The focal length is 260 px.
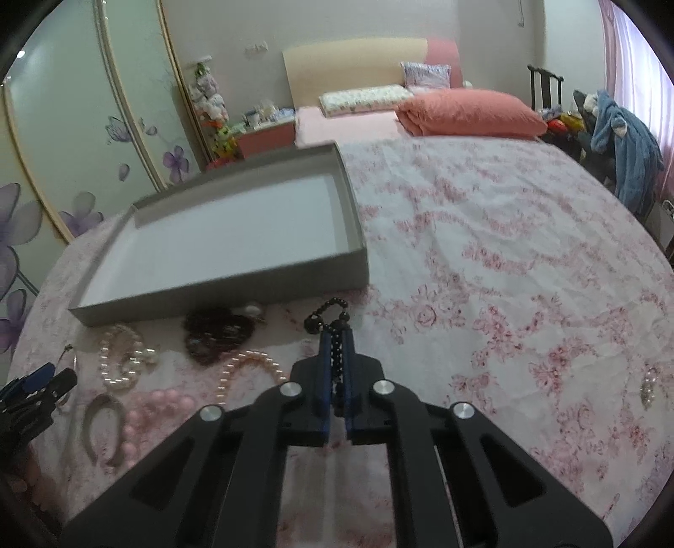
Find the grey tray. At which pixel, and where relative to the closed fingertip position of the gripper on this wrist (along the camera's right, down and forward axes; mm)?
(219,291), offset (-80, -25, 33)

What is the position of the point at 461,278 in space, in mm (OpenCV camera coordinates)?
(88, 2, 168)

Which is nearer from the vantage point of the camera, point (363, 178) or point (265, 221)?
point (265, 221)

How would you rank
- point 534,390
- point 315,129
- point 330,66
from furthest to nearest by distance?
point 330,66 > point 315,129 > point 534,390

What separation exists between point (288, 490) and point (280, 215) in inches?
9.13

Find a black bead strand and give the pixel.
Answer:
[333, 321]

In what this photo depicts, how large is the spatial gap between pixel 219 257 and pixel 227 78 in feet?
7.22

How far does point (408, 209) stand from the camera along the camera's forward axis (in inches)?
9.08

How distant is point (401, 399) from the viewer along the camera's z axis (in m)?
0.07

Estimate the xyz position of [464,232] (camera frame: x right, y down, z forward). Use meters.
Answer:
(0.109, -0.036, 0.199)

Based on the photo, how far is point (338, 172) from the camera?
27.7cm

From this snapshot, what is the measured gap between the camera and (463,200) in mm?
230

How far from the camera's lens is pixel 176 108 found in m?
1.43

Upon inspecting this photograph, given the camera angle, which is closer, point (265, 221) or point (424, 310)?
point (424, 310)

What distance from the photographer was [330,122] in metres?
1.42

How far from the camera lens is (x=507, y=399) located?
4.23 inches

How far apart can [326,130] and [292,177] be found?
1254 millimetres

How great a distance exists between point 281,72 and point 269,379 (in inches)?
88.79

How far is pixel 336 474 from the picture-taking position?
101 mm

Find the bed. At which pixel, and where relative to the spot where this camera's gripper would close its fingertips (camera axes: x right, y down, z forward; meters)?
(358, 122), offset (0.134, -0.943, 1.222)
